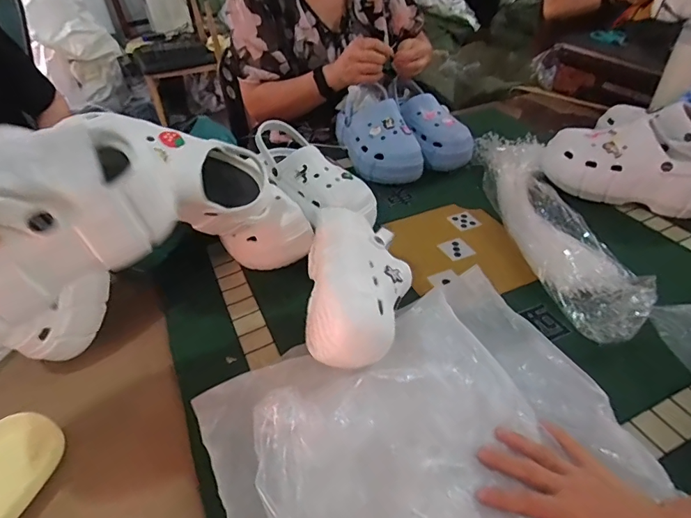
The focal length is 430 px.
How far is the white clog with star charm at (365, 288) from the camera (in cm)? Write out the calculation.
Opposite edges: (357, 212), (350, 369)
Physical size ≈ 18.6 cm
Size in pixels = √((357 − 350)² + (369 − 212)²) = 157 px
Depth = focal length × physical size / size in pixels = 430 × 18.6 / 157 = 50.9 cm
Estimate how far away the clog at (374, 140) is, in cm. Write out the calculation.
Opposite edges: (352, 86), (405, 183)
Physical size ≈ 21.9 cm
Size in pixels = √((405 − 352)² + (183 − 86)²) = 111 px
Depth = focal length × physical size / size in pixels = 430 × 21.9 / 111 = 84.8 cm
